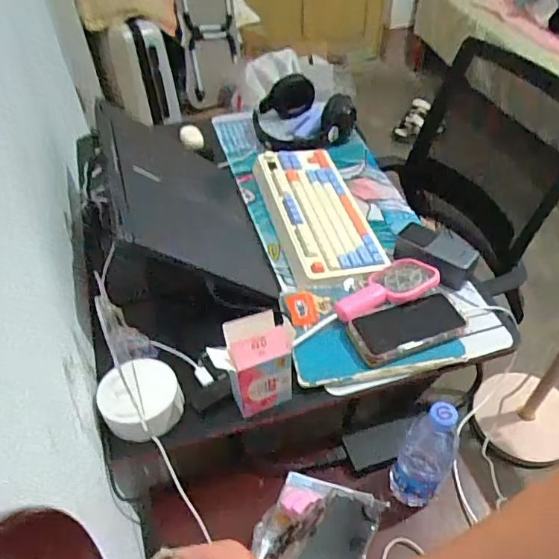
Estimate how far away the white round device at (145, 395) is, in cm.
60.4
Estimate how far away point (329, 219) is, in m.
0.833
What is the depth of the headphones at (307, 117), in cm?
98.5
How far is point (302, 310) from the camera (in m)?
0.700
